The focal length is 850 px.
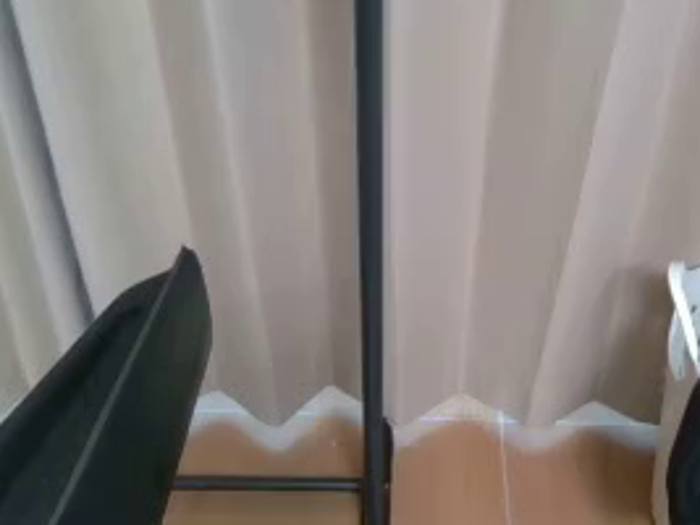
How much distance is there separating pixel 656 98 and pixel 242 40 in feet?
1.480

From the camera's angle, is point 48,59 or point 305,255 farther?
point 305,255

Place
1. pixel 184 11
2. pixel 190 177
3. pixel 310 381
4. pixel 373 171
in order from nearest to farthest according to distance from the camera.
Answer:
pixel 373 171 → pixel 184 11 → pixel 190 177 → pixel 310 381

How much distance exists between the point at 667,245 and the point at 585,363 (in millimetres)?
227

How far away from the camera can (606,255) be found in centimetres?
106.5

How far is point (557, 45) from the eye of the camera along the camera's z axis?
2.984 feet

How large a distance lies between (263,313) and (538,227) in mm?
364

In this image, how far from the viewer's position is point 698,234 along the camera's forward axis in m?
1.019

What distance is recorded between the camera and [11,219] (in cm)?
106.5

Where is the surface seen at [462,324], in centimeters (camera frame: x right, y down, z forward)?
(16.3, 8.7, 119.8)

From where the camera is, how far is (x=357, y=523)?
1.126 metres

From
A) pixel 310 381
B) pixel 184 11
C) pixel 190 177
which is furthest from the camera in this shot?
pixel 310 381

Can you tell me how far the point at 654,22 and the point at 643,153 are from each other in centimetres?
16.9

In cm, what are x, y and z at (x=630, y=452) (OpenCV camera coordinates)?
(41.9, 28.2, 121.3)

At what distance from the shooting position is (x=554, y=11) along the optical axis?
2.925 feet

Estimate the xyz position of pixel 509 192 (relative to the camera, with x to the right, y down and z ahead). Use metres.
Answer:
(0.200, -0.085, 1.044)

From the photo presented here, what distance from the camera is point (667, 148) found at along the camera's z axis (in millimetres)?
987

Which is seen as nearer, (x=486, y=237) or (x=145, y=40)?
(x=145, y=40)

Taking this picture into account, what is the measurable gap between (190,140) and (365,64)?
14.28 inches

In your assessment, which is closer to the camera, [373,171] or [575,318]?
[373,171]

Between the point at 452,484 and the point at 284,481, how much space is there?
23.3cm

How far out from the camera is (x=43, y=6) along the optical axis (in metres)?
0.887

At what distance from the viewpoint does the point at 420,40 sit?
887 millimetres
